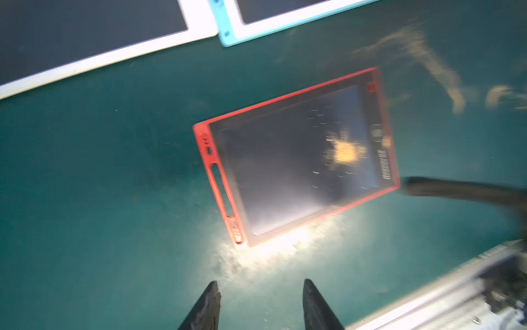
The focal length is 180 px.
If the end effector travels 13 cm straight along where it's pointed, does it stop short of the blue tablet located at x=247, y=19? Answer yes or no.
yes

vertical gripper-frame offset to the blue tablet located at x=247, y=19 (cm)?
13.7 cm up

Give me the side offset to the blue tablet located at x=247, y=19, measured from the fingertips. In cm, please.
1.3 cm to the left

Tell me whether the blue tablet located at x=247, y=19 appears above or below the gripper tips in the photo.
above

